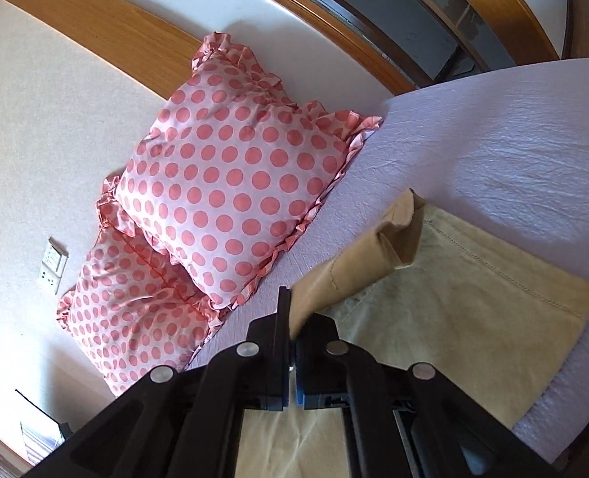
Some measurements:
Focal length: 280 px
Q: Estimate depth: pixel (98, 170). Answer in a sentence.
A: Looking through the camera, pixel (98, 170) is about 0.561 metres away.
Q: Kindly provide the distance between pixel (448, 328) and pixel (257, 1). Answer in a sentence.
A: The segment joining pixel (448, 328) and pixel (257, 1) has a length of 0.748 metres.
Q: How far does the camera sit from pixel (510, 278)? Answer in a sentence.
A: The z-distance from the camera to pixel (510, 278) is 0.114 metres.
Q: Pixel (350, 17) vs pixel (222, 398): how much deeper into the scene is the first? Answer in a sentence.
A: From the camera, pixel (350, 17) is more distant than pixel (222, 398) by 1.690 metres.
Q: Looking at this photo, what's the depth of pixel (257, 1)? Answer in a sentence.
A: Pixel (257, 1) lies at roughly 0.492 metres from the camera.
